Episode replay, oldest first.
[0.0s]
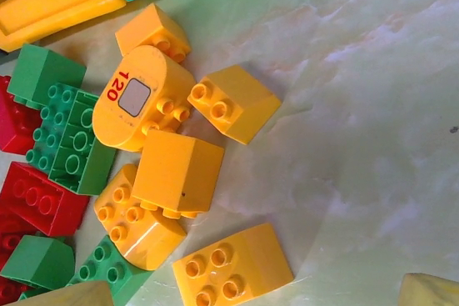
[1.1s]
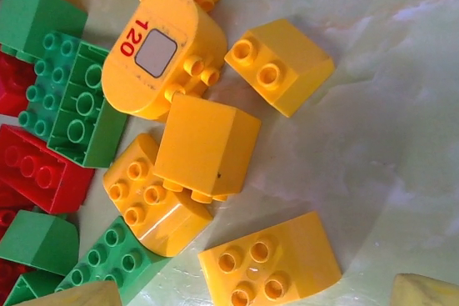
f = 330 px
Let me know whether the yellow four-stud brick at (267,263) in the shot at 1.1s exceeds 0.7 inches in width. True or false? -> True.
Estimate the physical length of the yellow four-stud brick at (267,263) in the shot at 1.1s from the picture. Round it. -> I'd say 2 inches.
